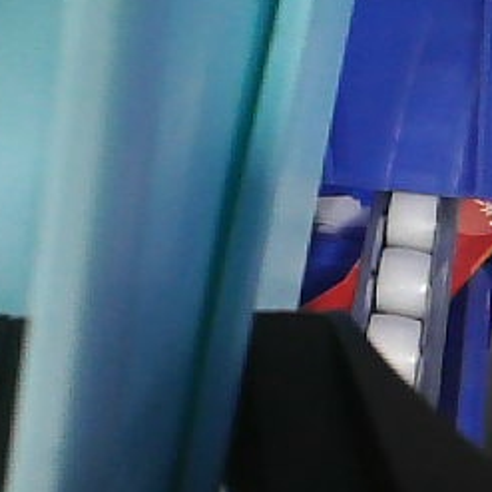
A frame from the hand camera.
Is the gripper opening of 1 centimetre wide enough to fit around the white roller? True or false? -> false
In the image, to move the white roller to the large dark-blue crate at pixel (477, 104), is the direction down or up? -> up
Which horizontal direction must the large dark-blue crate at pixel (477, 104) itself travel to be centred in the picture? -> left
